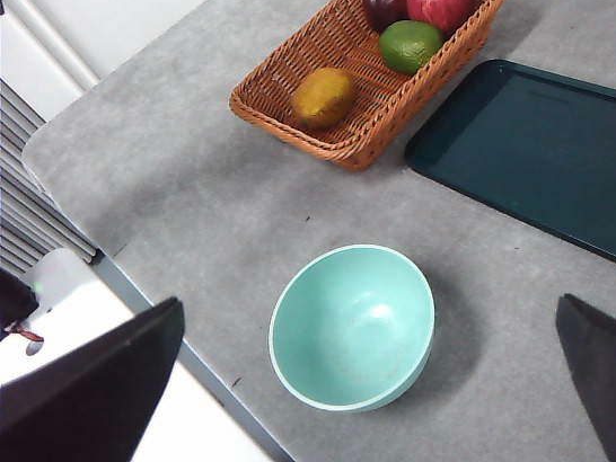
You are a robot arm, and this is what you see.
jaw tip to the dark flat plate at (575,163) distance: 36.6 centimeters
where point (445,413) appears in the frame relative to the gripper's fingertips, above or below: below
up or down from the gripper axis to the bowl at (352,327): down
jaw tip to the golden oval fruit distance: 41.4 centimeters
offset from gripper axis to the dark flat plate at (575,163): 17.7 centimeters right, 6.6 centimeters down
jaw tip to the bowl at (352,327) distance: 28.7 centimeters
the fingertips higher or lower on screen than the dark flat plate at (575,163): lower
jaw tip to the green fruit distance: 44.2 centimeters
